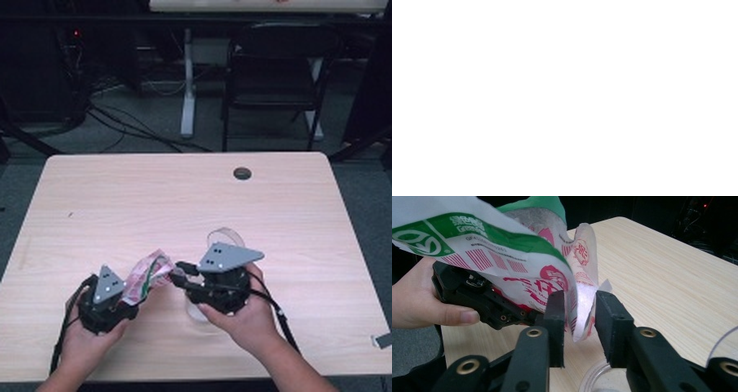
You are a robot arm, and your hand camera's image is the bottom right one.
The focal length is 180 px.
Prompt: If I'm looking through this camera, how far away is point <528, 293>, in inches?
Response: 6.5

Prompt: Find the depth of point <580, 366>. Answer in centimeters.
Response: 24.2

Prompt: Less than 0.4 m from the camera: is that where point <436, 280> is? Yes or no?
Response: Yes

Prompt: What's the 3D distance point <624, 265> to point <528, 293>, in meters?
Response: 0.308

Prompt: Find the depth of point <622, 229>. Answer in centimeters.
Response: 54.9

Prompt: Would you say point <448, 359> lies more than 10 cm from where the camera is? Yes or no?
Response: Yes

